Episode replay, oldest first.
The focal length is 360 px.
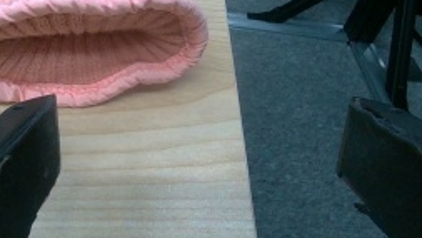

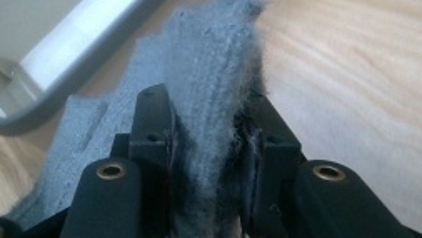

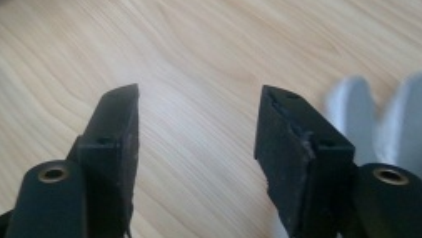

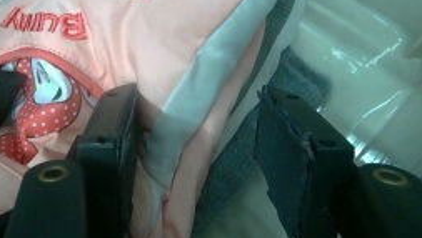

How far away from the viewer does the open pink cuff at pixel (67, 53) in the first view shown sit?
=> 0.140m
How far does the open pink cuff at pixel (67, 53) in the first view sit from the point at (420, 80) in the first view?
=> 1.285m
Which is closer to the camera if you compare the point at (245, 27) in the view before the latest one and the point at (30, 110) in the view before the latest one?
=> the point at (30, 110) in the view before the latest one
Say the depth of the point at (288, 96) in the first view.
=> 1.061m
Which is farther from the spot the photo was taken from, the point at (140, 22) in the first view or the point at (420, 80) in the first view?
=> the point at (420, 80) in the first view
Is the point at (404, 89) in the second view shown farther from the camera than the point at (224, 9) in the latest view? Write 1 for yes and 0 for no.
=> 1
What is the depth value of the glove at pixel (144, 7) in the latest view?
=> 0.087m
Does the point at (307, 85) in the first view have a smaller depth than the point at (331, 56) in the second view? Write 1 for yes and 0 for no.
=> 0
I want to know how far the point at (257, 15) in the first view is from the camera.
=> 1.255m
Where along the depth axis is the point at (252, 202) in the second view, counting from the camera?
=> 0.083m
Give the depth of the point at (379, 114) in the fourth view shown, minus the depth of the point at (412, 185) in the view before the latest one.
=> 0.104m
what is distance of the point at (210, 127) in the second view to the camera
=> 0.089m
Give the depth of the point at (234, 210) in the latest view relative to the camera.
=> 0.167m
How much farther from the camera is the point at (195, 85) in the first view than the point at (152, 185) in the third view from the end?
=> 0.090m
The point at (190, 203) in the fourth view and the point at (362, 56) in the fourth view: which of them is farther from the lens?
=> the point at (362, 56) in the fourth view
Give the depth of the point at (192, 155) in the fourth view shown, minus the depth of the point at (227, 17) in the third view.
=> -0.181m
